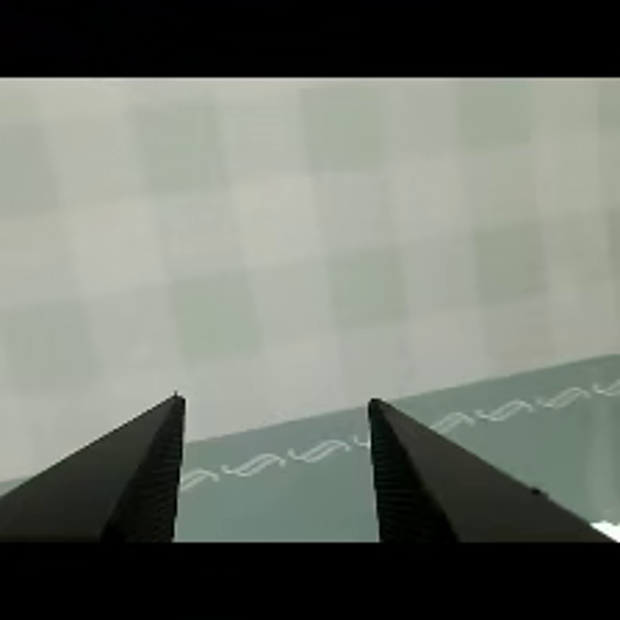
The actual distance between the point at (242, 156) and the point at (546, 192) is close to 15.7 cm.
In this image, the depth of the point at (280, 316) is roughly 32.4 cm.
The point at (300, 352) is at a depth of 32.9 cm.
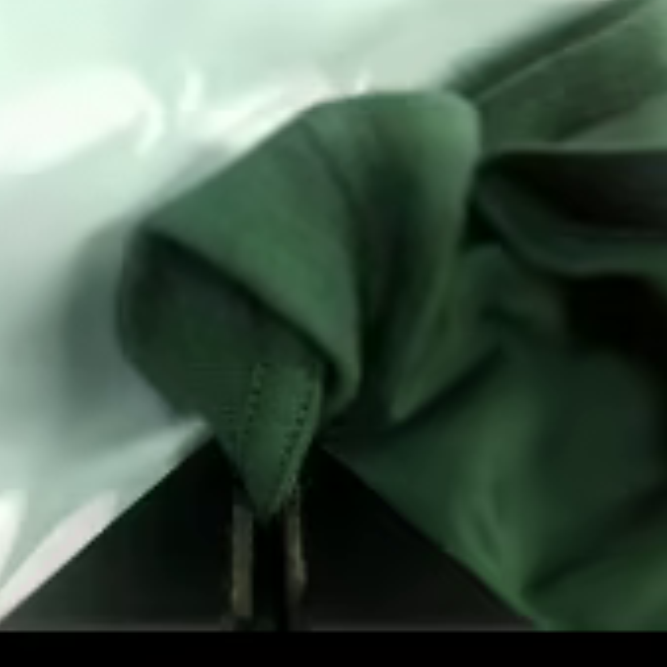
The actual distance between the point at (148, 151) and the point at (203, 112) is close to 1.1 cm.
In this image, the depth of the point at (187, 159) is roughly 14.0 cm.
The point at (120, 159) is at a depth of 13.1 cm.
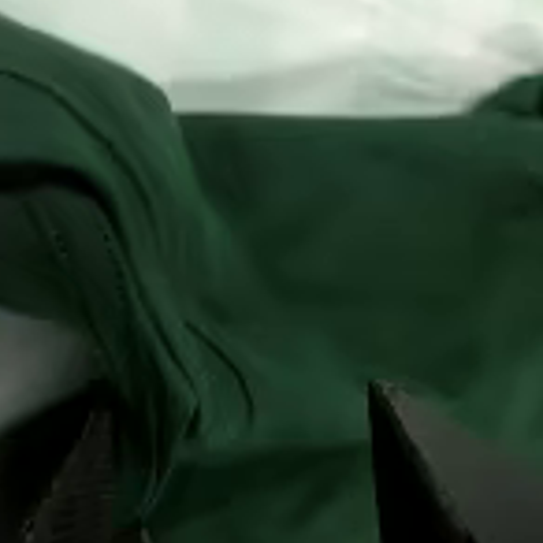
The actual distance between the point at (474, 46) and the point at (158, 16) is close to 14.7 cm.
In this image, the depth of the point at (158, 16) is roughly 27.1 cm.
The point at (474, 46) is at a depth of 36.1 cm.
